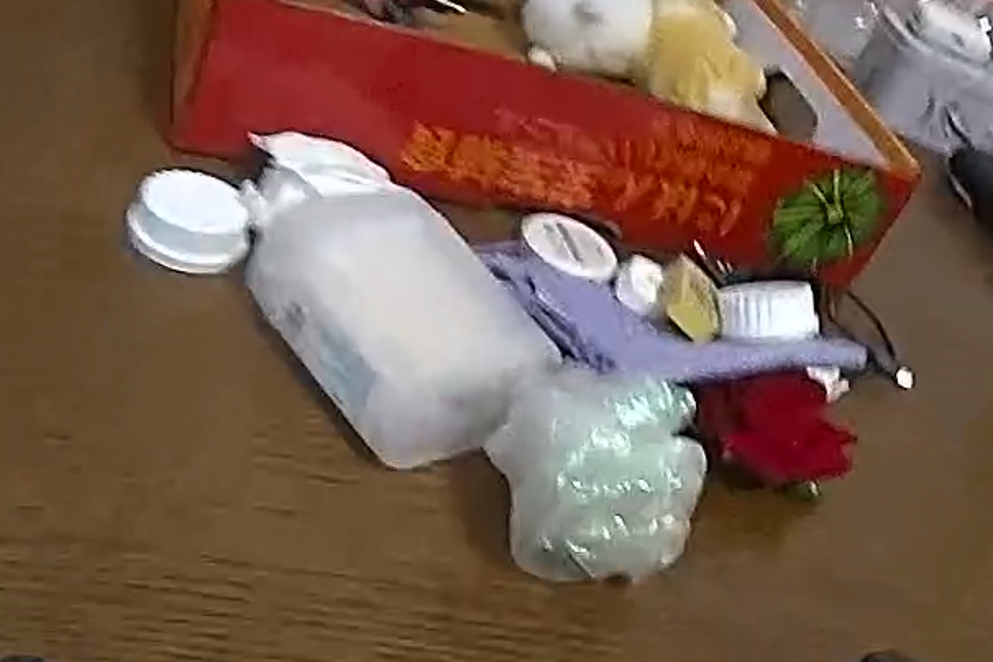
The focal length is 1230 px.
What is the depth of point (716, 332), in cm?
45.8
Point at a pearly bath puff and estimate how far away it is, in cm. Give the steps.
Location: (606, 477)
Edge pixels: (593, 371), (598, 580)
Span in pixels = sqrt((598 - 593)**2 + (580 - 371)**2) = 209 px
Actual span ~ 5.8 cm
Distance = focal length * actual span / span in pixels = 1230 * 5.8 / 209 = 34.1 cm
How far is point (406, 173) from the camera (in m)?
0.473
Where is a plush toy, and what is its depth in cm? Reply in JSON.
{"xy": [639, 33], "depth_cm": 62.1}
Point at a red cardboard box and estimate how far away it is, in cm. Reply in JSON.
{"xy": [466, 104], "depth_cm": 45.4}
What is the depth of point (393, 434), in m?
0.352
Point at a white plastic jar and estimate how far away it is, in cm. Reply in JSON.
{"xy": [393, 317], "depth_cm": 35.6}
